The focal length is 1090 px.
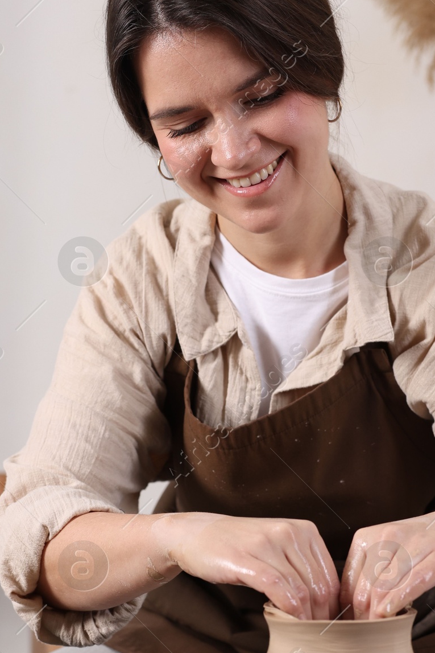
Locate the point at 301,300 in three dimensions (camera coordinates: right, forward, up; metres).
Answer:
(0.10, 1.35, 0.03)

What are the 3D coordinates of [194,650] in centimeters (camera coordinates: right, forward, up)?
(-3, 133, -40)

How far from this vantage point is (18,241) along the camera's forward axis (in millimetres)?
2958

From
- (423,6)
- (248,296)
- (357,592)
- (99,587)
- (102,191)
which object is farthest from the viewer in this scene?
(102,191)

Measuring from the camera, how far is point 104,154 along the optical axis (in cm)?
286

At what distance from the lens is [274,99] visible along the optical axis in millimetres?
1217

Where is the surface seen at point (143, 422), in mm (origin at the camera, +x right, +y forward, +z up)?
(-93, 1369, -121)

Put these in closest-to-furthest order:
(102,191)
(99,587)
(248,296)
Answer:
(99,587) → (248,296) → (102,191)

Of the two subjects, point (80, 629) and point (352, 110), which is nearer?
point (80, 629)

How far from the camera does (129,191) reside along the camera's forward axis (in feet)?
9.31

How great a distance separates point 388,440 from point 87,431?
36 cm

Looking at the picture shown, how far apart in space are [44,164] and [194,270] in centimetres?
166

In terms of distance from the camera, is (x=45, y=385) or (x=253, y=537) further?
(x=45, y=385)

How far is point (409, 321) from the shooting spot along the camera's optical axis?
4.21 ft

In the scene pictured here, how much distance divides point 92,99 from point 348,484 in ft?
6.02

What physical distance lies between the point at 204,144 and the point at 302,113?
11 centimetres

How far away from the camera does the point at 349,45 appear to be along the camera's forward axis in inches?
102

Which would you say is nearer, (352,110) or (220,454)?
(220,454)

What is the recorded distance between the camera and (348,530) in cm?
132

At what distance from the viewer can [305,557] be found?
35.4 inches

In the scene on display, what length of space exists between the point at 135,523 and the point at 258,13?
0.55m

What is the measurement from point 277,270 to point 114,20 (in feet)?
1.15

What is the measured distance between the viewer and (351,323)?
50.5 inches
